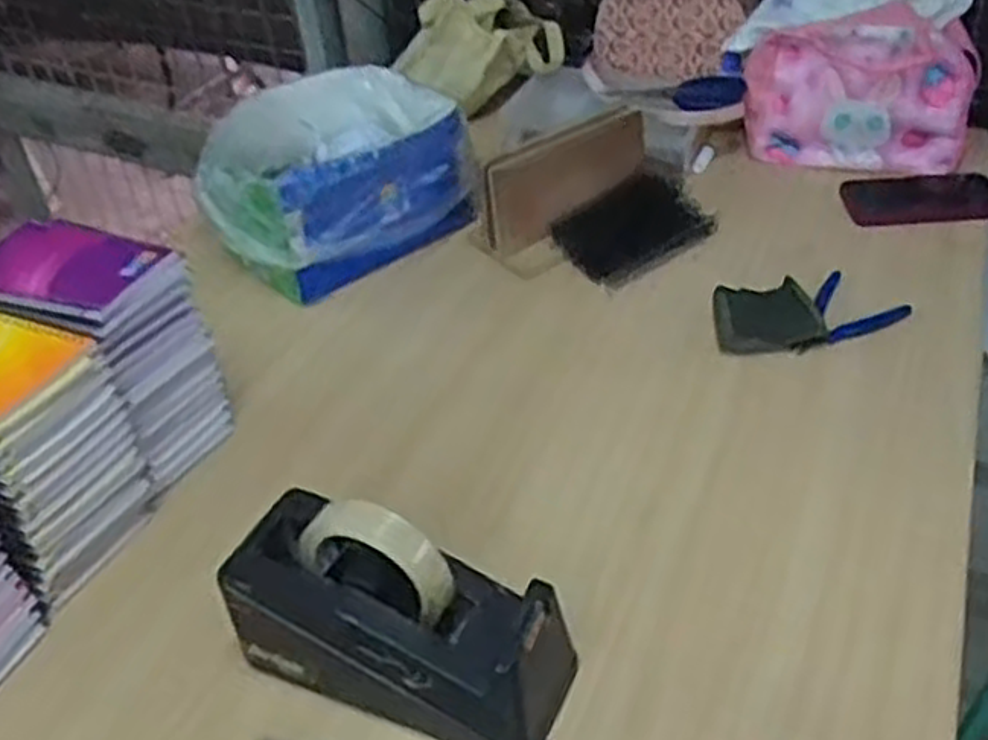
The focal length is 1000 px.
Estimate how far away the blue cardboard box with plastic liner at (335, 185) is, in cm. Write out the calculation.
Opposite edges: (215, 232), (459, 109)
Physical size ≈ 27.9 cm
Apparent size = sqrt((459 - 215)^2 + (232 - 109)^2) = 273 px
Depth = focal length * physical size / apparent size = 1000 * 27.9 / 273 = 102.2 cm
